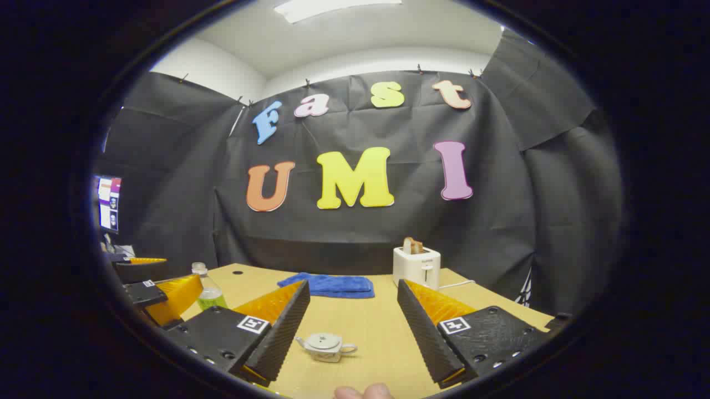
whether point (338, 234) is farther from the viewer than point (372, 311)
yes
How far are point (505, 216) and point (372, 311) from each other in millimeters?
763
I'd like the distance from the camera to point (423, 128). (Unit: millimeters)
784
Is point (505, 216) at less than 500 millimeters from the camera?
no
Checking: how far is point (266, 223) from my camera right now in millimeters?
864
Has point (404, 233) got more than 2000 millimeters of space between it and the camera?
no
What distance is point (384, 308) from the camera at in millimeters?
444
